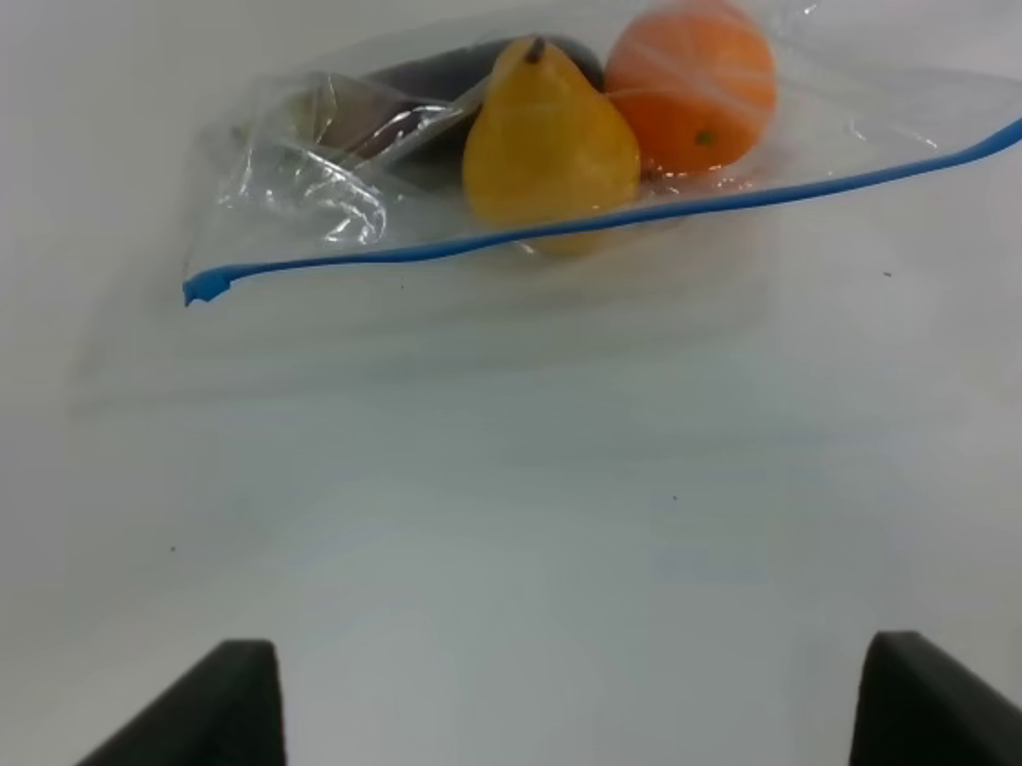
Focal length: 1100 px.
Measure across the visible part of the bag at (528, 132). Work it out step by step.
True size ≈ 38.6 cm
Edges: (215, 174), (971, 74)
Size in the image = √((971 - 215)² + (174 - 74)²) = 763 px
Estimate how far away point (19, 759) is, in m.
0.356
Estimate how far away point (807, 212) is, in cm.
52.1
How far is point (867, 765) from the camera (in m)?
0.119
